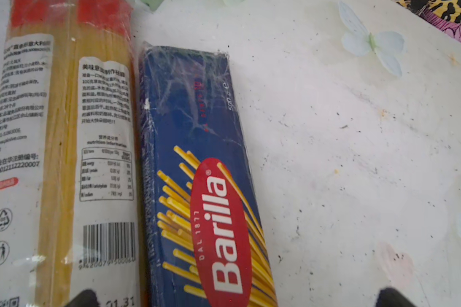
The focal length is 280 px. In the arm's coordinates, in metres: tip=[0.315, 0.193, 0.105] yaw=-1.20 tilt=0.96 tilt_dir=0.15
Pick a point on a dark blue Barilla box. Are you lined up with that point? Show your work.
Dark blue Barilla box: pixel (205, 182)
Where the gripper would land if lowered straight down: (200, 300)
Offset right in the picture ≈ -0.001 m
Offset up in the picture ≈ 0.058 m
Picture right, in the arm's axes = (cos(yaw), sin(yaw)) = (cos(-1.20), sin(-1.20)) = (0.362, -0.932)
Picture up, in the arm's axes = (-sin(yaw), cos(yaw)) = (0.932, 0.362)
Move = offset right × picture right + offset up × picture up = -0.001 × (0.362, -0.932) + 0.058 × (0.932, 0.362) = (0.054, 0.022) m
Target = tip + move = (0.315, 0.193) + (0.054, 0.022) = (0.369, 0.215) m
Length of the move = √(0.054² + 0.022²) = 0.058 m
Lined up (within 0.02 m)? 0.058 ≥ 0.02, so no
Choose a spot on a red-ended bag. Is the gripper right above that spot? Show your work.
Red-ended bag: pixel (60, 138)
Where the gripper would land if lowered straight down: (200, 300)
Offset right in the picture ≈ -0.084 m
Offset up in the picture ≈ 0.079 m
Picture right, in the arm's axes = (cos(yaw), sin(yaw)) = (cos(-1.20), sin(-1.20)) = (0.362, -0.932)
Picture up, in the arm's axes = (-sin(yaw), cos(yaw)) = (0.932, 0.362)
Move = offset right × picture right + offset up × picture up = -0.084 × (0.362, -0.932) + 0.079 × (0.932, 0.362) = (0.043, 0.107) m
Target = tip + move = (0.315, 0.193) + (0.043, 0.107) = (0.358, 0.300) m
Length of the move = √(0.043² + 0.107²) = 0.115 m
Lined up (within 0.02 m)? 0.115 ≥ 0.02, so no
